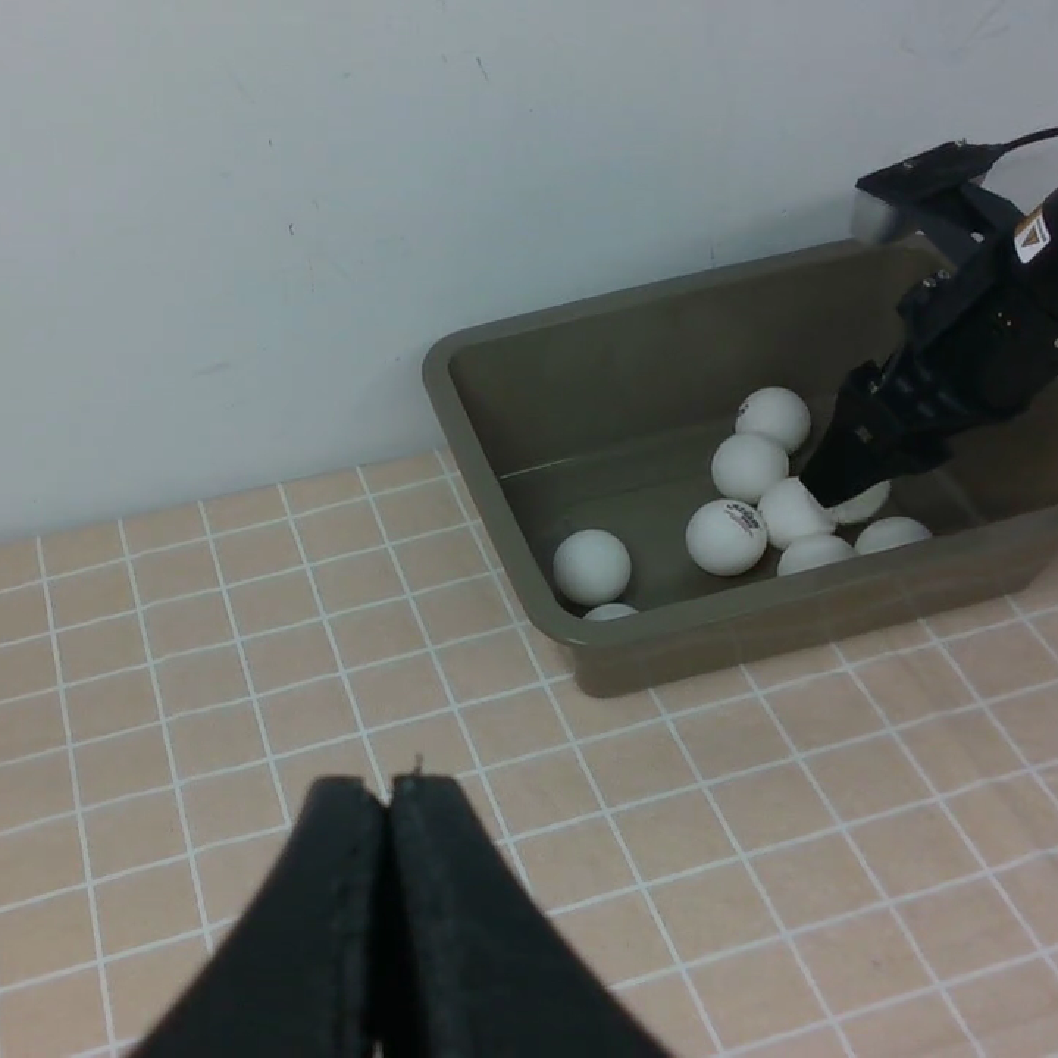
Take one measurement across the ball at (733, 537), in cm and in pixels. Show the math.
Physical size ~ 4.0 cm
Edge pixels: (686, 537), (766, 537)
Size in pixels = 766 - 686 = 80 px
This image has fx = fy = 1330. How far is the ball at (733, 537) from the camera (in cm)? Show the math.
Distance = focal length * physical size / size in pixels = 1330 * 4.0 / 80 = 66.5 cm
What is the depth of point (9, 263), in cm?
65.6
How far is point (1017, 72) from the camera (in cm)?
70.3
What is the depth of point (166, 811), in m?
0.65
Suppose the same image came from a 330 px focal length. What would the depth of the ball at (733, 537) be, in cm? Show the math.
Distance = focal length * physical size / size in pixels = 330 * 4.0 / 80 = 16.5 cm
